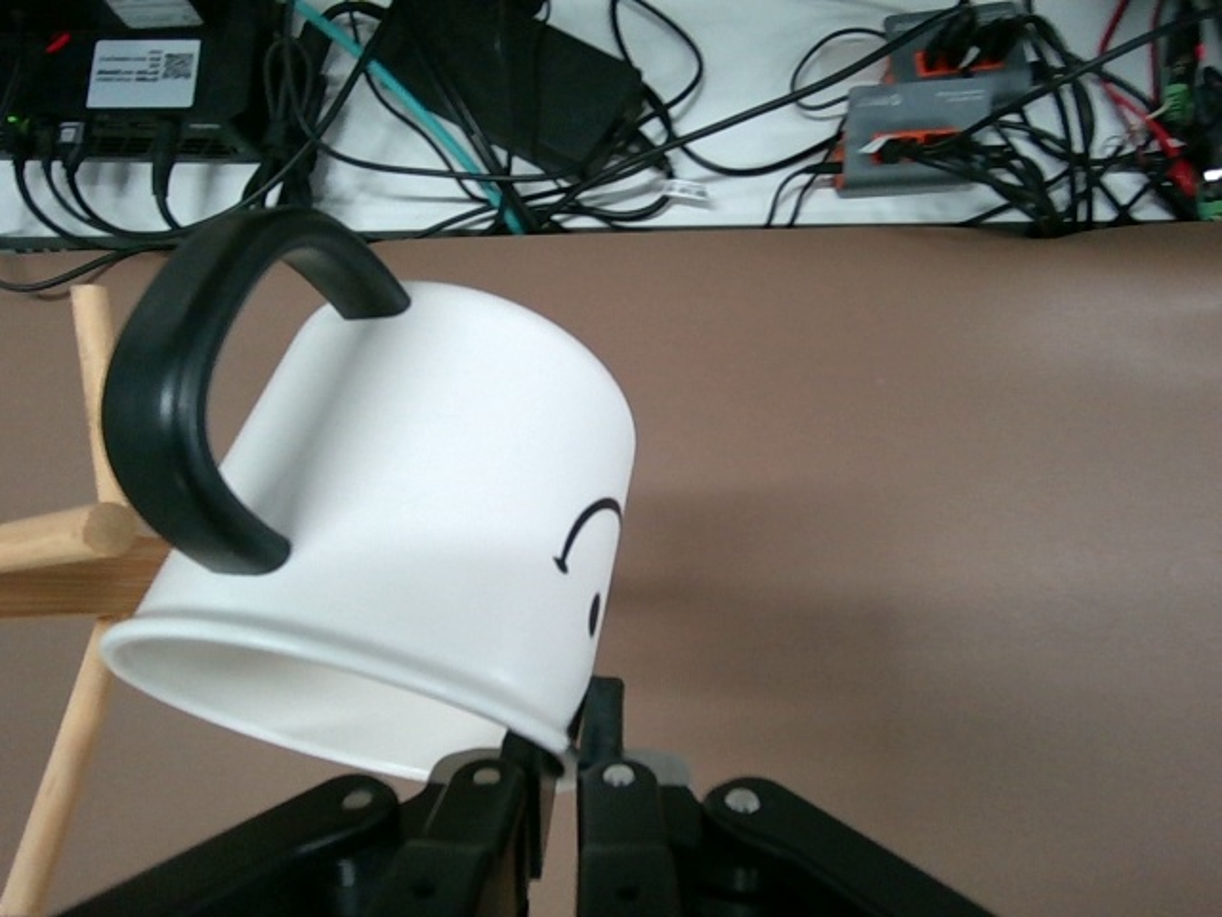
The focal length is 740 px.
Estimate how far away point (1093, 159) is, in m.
0.510
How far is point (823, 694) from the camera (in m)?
0.447
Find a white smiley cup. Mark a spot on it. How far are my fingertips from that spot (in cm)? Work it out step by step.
Where the fingertips would meet: at (570, 746), depth ≈ 16.4 cm
White smiley cup: at (375, 597), depth ≈ 12.0 cm
Ahead = object depth − fingertip depth = 12.0 − 16.4 = -4.4 cm
Right of the fingertips ≈ -2.9 cm
Down from the fingertips ≈ -4.1 cm
Total distance = √(ahead² + right² + down²) = √((-4.4)² + (-2.9)² + (-4.1)²) = 6.7 cm
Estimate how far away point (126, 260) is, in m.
0.515
